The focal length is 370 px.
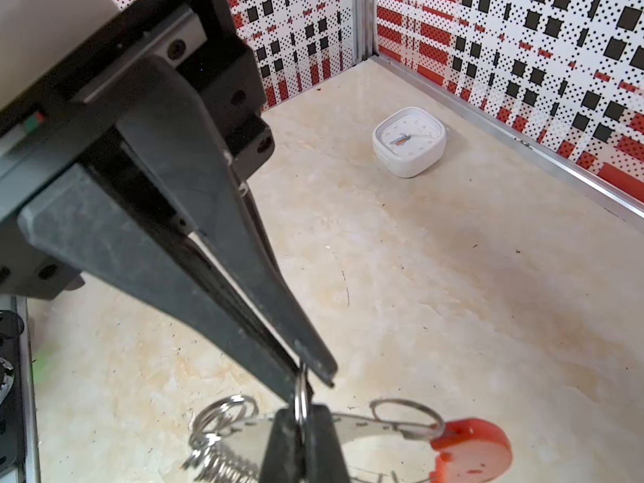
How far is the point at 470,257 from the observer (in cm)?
46.5

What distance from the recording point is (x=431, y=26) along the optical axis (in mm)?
652

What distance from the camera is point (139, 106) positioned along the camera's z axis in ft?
0.27

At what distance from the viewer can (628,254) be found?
448 millimetres

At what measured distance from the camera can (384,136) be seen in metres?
0.56

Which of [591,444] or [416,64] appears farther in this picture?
[416,64]

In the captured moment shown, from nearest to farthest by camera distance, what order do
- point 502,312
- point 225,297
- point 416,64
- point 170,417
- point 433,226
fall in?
point 225,297 → point 170,417 → point 502,312 → point 433,226 → point 416,64

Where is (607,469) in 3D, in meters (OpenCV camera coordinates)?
(0.242, 0.181, 0.335)

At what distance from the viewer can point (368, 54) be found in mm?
800

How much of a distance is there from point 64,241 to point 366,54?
2.719 ft

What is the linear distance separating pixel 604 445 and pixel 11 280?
1.459 ft

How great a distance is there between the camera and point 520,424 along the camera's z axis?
0.36 m

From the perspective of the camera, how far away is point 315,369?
0.10 m

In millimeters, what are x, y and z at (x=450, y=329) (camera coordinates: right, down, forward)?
(140, 89, 416)

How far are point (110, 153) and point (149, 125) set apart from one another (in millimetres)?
13

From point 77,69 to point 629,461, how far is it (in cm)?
46.2

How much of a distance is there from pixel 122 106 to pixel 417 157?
0.48 meters

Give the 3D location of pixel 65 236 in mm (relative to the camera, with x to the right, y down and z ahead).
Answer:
(-58, -1, 80)

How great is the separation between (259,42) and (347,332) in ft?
1.75

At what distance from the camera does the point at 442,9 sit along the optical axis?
24.33 inches

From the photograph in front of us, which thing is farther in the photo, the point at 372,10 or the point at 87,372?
the point at 372,10

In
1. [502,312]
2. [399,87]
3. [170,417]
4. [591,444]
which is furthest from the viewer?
[399,87]
